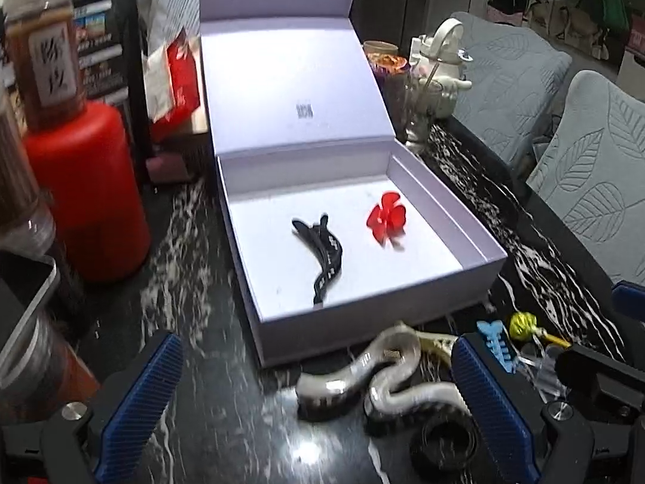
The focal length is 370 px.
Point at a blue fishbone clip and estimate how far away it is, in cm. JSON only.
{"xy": [492, 329], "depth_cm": 28.6}
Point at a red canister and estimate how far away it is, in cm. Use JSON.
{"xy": [80, 160], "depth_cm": 23.4}
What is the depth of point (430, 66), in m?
0.583
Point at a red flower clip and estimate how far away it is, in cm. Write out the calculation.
Pixel: (386, 222)
Opposite edges: (370, 228), (404, 206)
Size in pixels = √((404 - 370)² + (228 - 206)²) = 40 px
True size ≈ 4.3 cm
Distance = focal length × true size / size in pixels = 370 × 4.3 / 40 = 39.8 cm
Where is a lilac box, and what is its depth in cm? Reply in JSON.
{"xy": [303, 135], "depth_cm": 41.1}
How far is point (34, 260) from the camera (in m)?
0.173
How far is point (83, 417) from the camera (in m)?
0.065
